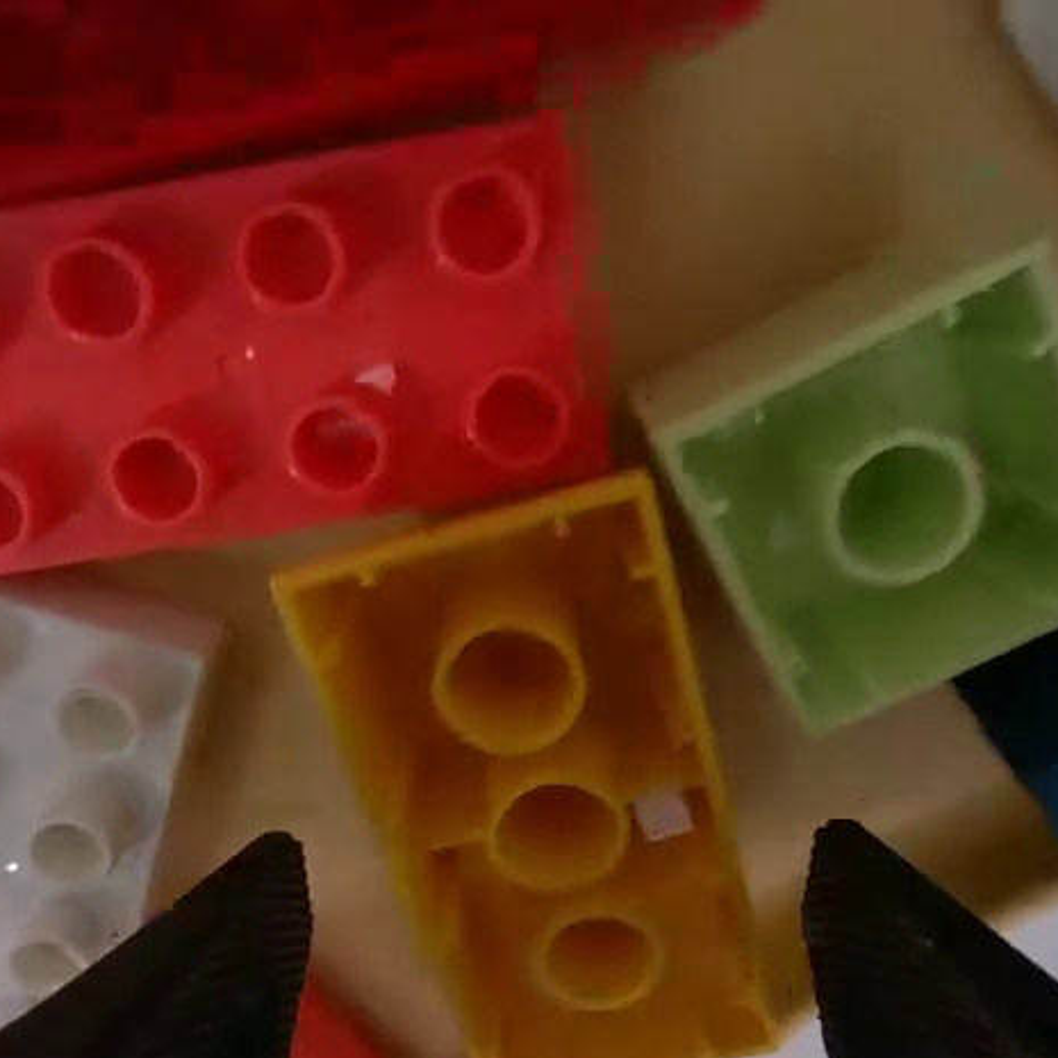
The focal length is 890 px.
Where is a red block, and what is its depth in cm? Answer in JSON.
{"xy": [244, 344], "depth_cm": 7.8}
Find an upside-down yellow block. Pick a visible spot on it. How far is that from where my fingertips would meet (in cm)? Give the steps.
Where the fingertips would meet: pixel (561, 877), depth ≈ 9.5 cm
Upside-down yellow block: pixel (585, 829), depth ≈ 8.9 cm
Forward = object depth − fingertip depth = 8.9 − 9.5 = -0.6 cm
Right of the fingertips ≈ 0.2 cm
Down from the fingertips ≈ -0.7 cm
Distance = √(forward² + right² + down²) = √((-0.6)² + 0.2² + (-0.7)²) = 0.9 cm
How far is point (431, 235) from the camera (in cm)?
7.3
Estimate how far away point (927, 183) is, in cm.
8.6
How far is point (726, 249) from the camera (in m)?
0.09
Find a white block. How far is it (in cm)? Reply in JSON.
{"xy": [3, 795], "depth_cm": 9.5}
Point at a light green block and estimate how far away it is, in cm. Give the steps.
Location: (906, 488)
Opposite edges: (824, 292), (994, 657)
Size in the image = √((994 − 824)² + (657 − 292)²) = 403 px
Real size ≈ 3.6 cm
Depth = focal length × real size / size in the image = 890 × 3.6 / 403 = 8.0 cm
